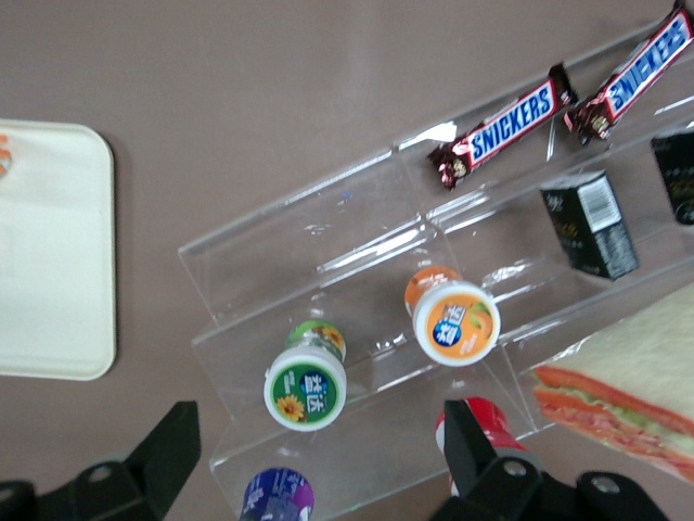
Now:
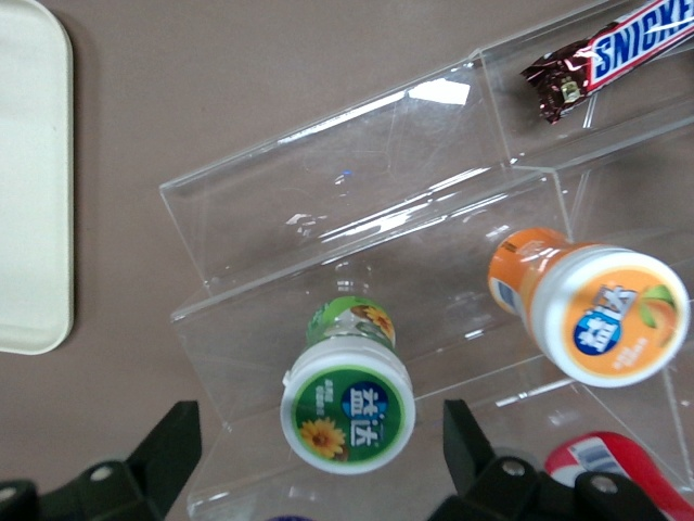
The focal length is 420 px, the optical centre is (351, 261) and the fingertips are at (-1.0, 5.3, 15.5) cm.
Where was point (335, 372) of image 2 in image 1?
[294, 366]
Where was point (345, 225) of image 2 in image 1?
[313, 269]
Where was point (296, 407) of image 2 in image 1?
[273, 390]
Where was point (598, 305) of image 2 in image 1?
[444, 317]
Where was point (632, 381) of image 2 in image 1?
[473, 361]
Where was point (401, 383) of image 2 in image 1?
[334, 370]
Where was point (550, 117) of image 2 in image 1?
[449, 186]
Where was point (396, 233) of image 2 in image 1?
[345, 274]
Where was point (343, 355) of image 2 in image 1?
[298, 356]
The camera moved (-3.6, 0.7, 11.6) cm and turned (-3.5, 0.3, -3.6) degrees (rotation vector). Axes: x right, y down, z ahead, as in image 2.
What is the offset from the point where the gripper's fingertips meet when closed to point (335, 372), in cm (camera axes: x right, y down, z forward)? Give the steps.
Match in image 1: (294, 366)
Lens distortion: small
Without the rotation = (294, 366) rotated by (3.5, -0.3, 3.6) degrees = (287, 335)
Parallax in x = 287 − 335 = -48 px
Pixels from centre = 287 − 351 = -64 px
Depth = (focal length × move right − pixels from centre × move ahead) / parallax = (420 × (-3.6) − (-64) × 11.6) / (-48) = (-1512 − (-742.4)) / (-48) = -769.6 / (-48) = 16.0 cm
Right of the camera = (x − centre x) × depth / focal length = (335 − 351) × 16.0 / 420 = -0.6 cm
Down from the camera = (y − centre y) × depth / focal length = (372 − 261) × 16.0 / 420 = 4.2 cm
From the fingertips = (right, down, depth) − fingertips = (-0.6, 4.2, 16.0) − (-1.0, 5.3, 15.5) = (0.4, -1.1, 0.5) cm
Would closing now pinch that exact spot? maybe
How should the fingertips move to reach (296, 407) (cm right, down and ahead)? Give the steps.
Match in image 1: (273, 390)
Lens distortion: small
Without the rotation = (273, 390) rotated by (3.5, -0.3, 3.6) degrees = (265, 357)
Parallax in y = 357 − 407 = -50 px
Pixels from centre = 357 − 261 = 96 px
Depth = (focal length × move down − pixels from centre × move ahead) / parallax = (420 × 0.7 − 96 × 11.6) / (-50) = (294 − 1113.6) / (-50) = -819.6 / (-50) = 16.4 cm
Right of the camera = (x − centre x) × depth / focal length = (296 − 351) × 16.4 / 420 = -2.1 cm
Down from the camera = (y − centre y) × depth / focal length = (407 − 261) × 16.4 / 420 = 5.7 cm
From the fingertips = (right, down, depth) − fingertips = (-2.1, 5.7, 16.4) − (-1.0, 5.3, 15.5) = (-1.1, 0.4, 0.9) cm
Would closing now pinch that exact spot? maybe
